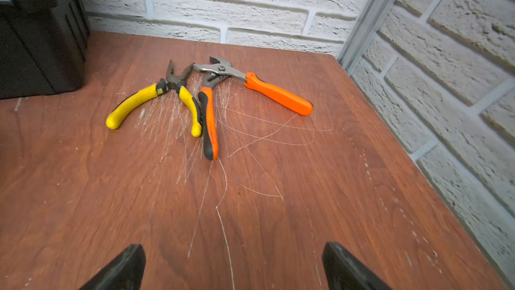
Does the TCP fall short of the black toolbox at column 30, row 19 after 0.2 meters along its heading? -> no
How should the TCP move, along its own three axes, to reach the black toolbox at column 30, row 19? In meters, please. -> 0.198 left / 0.109 up / 0.147 forward
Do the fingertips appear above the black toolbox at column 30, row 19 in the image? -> no
